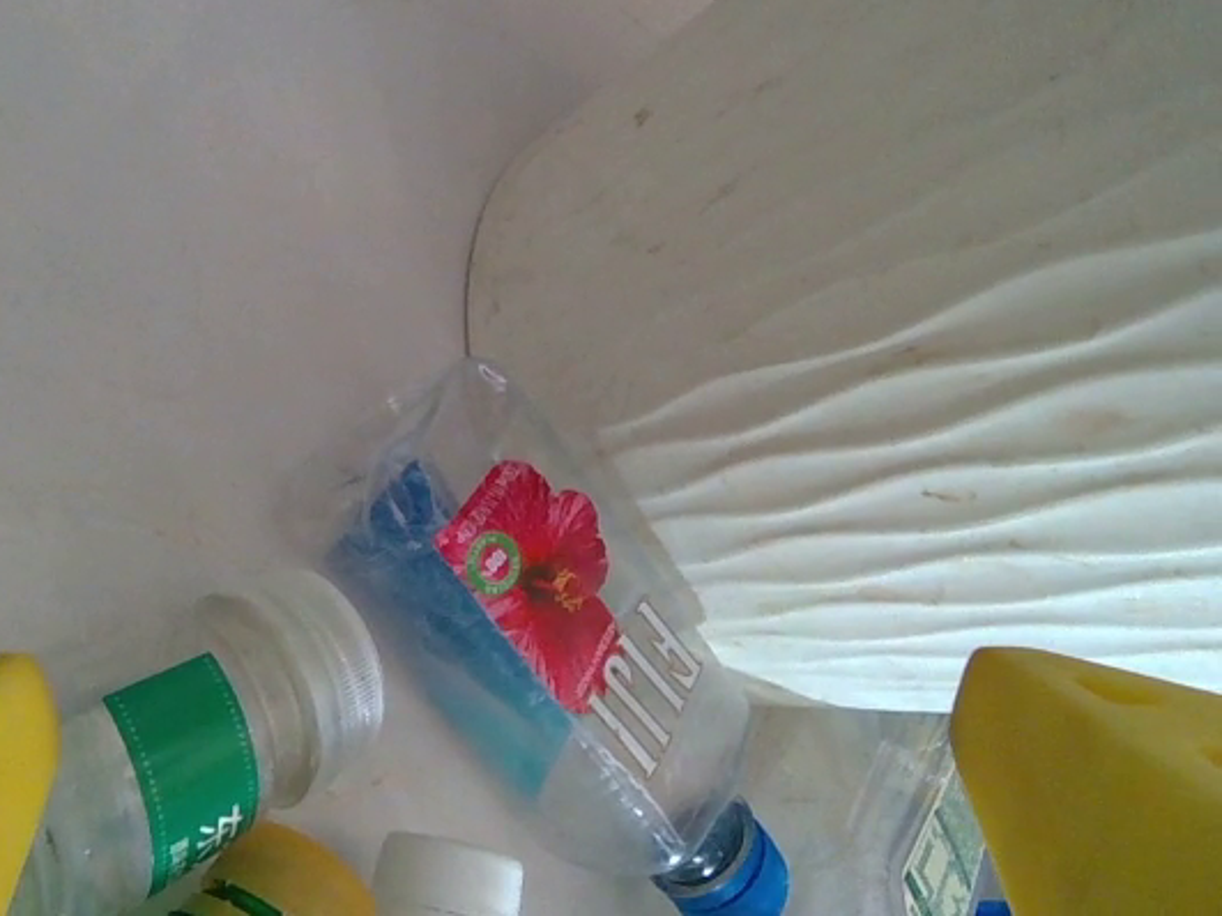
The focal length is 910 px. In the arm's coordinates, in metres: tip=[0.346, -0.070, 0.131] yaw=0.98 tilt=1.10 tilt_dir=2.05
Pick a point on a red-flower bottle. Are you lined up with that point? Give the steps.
Red-flower bottle: pixel (553, 666)
Where the gripper would land if lowered straight down: (190, 733)
Gap right in the picture ~ 0.076 m
Gap up in the picture ~ 0.016 m
Picture right, in the arm's axes = (cos(yaw), sin(yaw)) = (cos(0.98), sin(0.98)) = (0.557, 0.830)
Picture up, in the arm's axes = (-sin(yaw), cos(yaw)) = (-0.830, 0.557)
Move = gap right * picture right + gap up * picture up = 0.076 * (0.557, 0.830) + 0.016 * (-0.830, 0.557) = (0.029, 0.072) m
Goal = tip + move = (0.346, -0.070) + (0.029, 0.072) = (0.375, 0.002) m
Length of the move = sqrt(0.029**2 + 0.072**2) = 0.078 m
Lined up (within 0.02 m)? 0.078 >= 0.02, so no
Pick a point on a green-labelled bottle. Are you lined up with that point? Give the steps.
Green-labelled bottle: pixel (208, 744)
Where the gripper would land if lowered straight down: (190, 733)
Gap right in the picture ~ 0.003 m
Gap up in the picture ~ -0.001 m
Picture right, in the arm's axes = (cos(yaw), sin(yaw)) = (cos(0.98), sin(0.98)) = (0.557, 0.830)
Picture up, in the arm's axes = (-sin(yaw), cos(yaw)) = (-0.830, 0.557)
Move = gap right * picture right + gap up * picture up = 0.003 * (0.557, 0.830) + (-0.001) * (-0.830, 0.557) = (0.003, 0.002) m
Goal = tip + move = (0.346, -0.070) + (0.003, 0.002) = (0.349, -0.068) m
Length of the move = sqrt(0.003**2 + 0.002**2) = 0.004 m
Lined up (within 0.02 m)? 0.004 < 0.02, so yes
